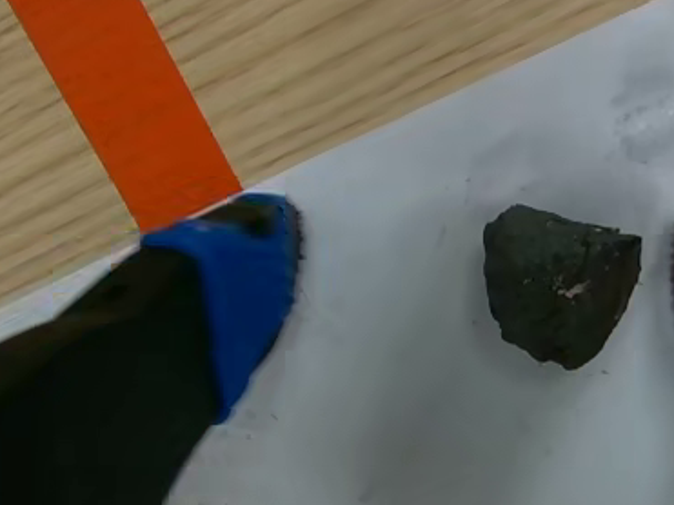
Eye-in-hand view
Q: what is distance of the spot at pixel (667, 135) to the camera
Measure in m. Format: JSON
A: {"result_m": 0.111}
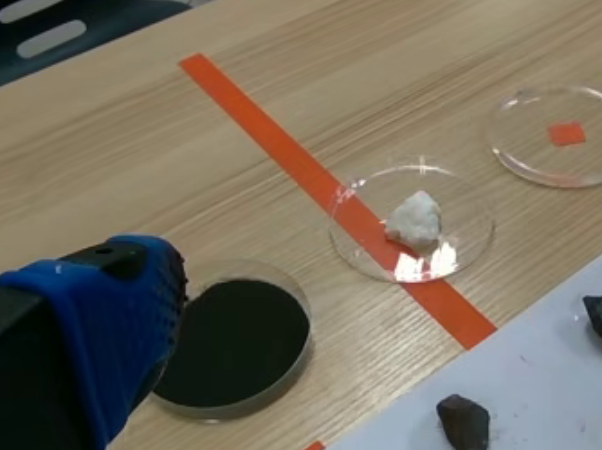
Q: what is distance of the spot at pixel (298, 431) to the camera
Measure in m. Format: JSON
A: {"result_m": 0.314}
